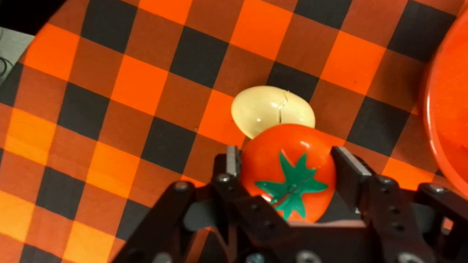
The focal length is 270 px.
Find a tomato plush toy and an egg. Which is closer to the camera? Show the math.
Tomato plush toy: at (288, 174), depth ≈ 14.4 cm
Egg: at (265, 107), depth ≈ 18.9 cm
Depths: 14.4 < 18.9
Answer: tomato plush toy
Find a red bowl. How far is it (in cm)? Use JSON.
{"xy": [446, 103], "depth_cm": 21.5}
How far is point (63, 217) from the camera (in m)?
0.251
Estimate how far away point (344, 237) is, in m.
0.092
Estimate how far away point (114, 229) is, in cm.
25.1
